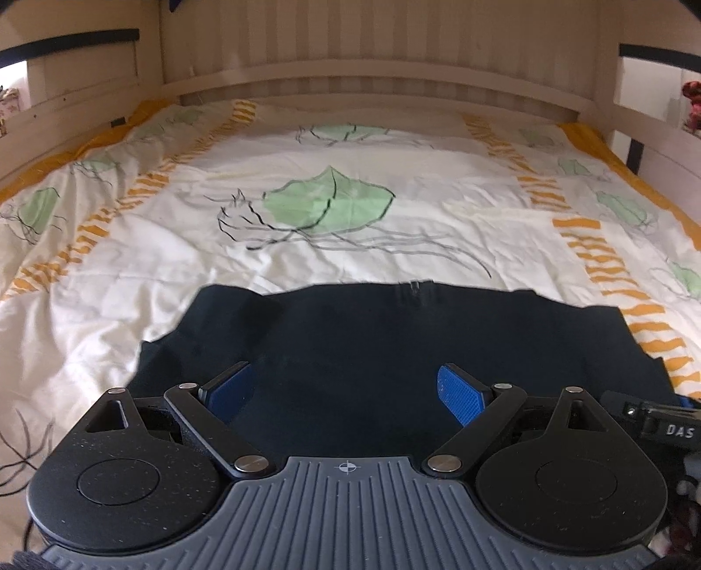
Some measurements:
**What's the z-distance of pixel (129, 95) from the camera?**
88 centimeters.

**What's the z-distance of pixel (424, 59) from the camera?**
96 centimeters.

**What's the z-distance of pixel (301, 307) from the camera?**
25 centimeters.

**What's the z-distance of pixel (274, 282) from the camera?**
34 centimeters.

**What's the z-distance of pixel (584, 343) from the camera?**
23 centimeters.

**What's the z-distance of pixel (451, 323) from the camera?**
24 centimeters.

